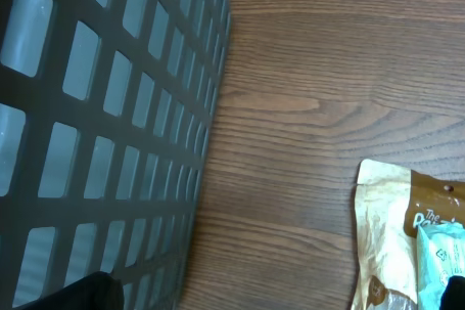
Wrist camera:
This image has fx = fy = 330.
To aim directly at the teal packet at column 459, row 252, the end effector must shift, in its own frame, down.
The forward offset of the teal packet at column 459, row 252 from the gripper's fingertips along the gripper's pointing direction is 0.126 metres.
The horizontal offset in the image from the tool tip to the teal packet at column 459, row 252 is 0.138 metres to the right.
